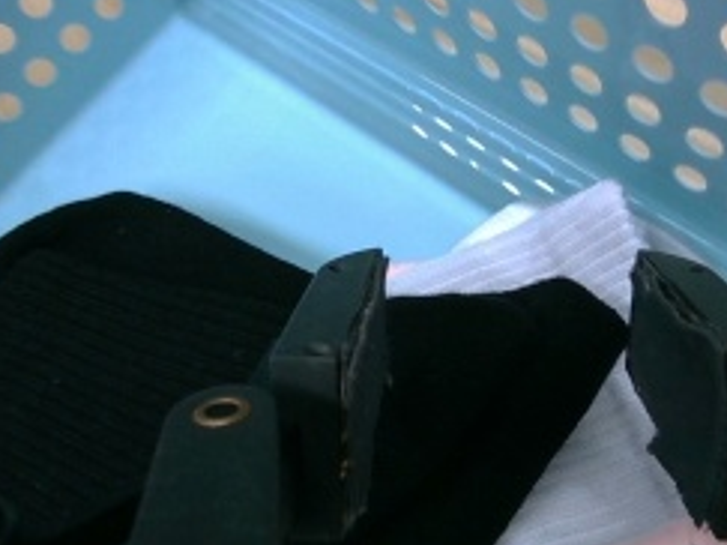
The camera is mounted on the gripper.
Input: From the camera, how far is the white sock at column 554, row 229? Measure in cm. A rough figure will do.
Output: 14cm
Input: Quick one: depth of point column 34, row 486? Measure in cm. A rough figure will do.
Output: 15cm
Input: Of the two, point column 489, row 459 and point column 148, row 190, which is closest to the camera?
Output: Point column 489, row 459
